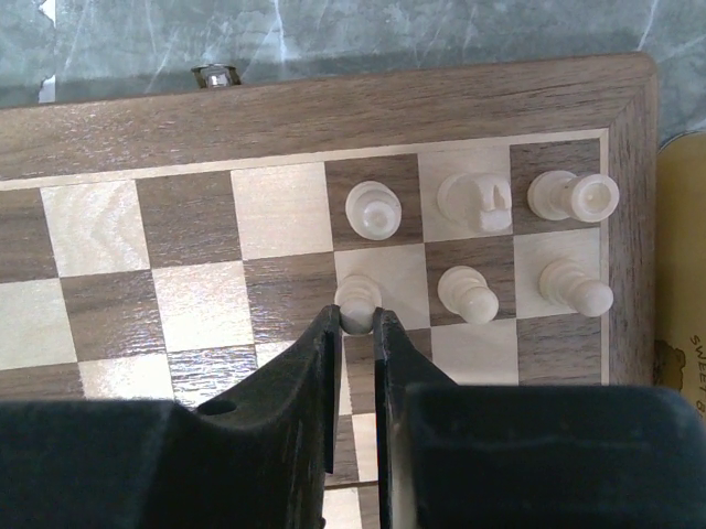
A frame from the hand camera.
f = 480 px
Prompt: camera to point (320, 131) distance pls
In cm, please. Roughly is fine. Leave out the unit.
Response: 15

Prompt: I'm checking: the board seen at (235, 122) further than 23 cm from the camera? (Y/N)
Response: N

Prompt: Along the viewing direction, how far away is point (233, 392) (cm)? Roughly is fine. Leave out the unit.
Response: 9

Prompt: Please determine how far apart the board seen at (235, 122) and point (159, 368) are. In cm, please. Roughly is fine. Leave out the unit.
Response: 9

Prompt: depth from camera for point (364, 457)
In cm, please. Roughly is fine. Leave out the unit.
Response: 18

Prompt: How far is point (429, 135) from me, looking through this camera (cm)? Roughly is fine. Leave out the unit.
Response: 16

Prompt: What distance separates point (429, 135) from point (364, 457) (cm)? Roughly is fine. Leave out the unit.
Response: 12

